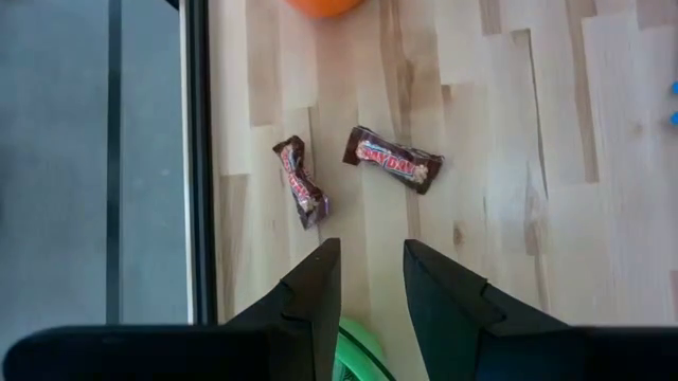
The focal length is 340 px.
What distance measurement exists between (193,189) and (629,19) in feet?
1.538

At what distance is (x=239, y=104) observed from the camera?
0.410 meters

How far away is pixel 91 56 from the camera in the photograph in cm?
159.6

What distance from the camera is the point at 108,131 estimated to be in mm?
1545

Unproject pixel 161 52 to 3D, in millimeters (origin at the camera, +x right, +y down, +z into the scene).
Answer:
(-785, -615, 1480)

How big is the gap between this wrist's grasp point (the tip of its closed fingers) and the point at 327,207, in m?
0.252

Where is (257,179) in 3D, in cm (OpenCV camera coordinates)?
(-9.7, -1.7, 39.8)

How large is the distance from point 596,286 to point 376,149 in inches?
9.21

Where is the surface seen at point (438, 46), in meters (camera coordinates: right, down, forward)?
(0.099, -0.152, 0.352)

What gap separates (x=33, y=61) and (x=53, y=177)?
60.4cm

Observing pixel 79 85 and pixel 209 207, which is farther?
pixel 79 85

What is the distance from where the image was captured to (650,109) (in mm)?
300

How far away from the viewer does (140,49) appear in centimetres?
151.7

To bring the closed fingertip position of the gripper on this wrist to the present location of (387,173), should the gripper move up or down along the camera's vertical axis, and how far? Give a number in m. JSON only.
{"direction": "up", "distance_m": 0.041}

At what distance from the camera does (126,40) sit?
5.059ft

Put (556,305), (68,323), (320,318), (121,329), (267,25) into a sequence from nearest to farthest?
(121,329) → (320,318) → (556,305) → (267,25) → (68,323)

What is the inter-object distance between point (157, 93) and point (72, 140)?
1.713ft

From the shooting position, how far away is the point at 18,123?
1699 millimetres

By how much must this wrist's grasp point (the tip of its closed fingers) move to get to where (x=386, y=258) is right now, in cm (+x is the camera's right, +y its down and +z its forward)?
(3.5, 4.8, 24.5)

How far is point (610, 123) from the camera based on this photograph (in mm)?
308

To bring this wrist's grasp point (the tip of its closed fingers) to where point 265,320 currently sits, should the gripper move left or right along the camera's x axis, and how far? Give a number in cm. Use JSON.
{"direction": "left", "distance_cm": 2.3}

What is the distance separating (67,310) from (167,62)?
1.224m

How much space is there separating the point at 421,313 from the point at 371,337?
0.920ft

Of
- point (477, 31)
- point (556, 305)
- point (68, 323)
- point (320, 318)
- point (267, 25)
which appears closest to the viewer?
point (320, 318)

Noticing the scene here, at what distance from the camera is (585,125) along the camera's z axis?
12.33 inches

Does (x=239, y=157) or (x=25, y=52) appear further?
(x=25, y=52)

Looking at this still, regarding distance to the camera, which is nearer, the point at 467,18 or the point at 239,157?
the point at 467,18
